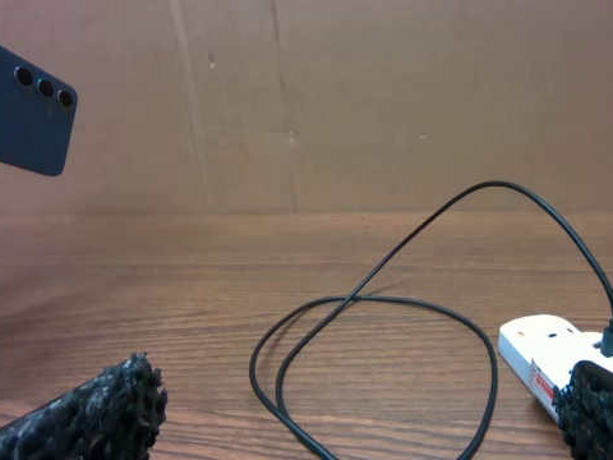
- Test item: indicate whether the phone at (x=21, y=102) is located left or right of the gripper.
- Left.
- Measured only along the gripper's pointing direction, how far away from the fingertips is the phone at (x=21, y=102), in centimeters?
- About 22.8 centimeters.
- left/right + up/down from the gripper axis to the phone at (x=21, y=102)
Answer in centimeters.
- 24.7 centimeters to the left, then 3.1 centimeters up.
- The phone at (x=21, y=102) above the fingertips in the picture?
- Yes.
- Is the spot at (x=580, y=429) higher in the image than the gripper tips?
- No.
